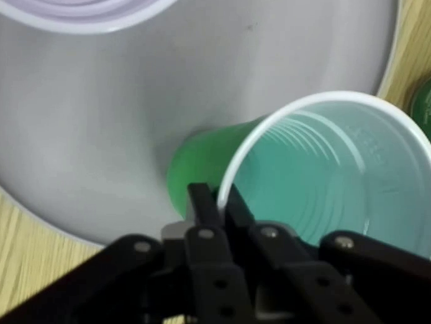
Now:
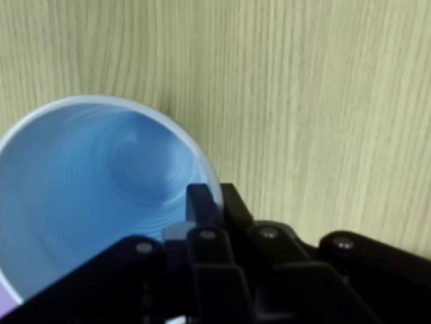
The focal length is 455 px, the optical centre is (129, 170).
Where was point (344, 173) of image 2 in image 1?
out of view
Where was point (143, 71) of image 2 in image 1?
out of view
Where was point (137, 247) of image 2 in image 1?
on the gripper
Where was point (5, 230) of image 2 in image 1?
out of view
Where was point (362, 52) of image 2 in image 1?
out of view
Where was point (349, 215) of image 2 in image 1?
out of view
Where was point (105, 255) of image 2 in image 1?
on the gripper
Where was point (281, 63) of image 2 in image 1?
out of view
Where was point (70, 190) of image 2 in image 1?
out of view
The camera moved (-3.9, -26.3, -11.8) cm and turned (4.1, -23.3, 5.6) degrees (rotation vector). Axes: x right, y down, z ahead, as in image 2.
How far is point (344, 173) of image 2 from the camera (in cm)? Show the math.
Match in image 1: out of view, so can't triangulate
Depth by eye ≈ 30.4 cm
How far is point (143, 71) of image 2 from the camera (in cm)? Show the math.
Match in image 1: out of view, so can't triangulate
Depth by eye ≈ 30.9 cm
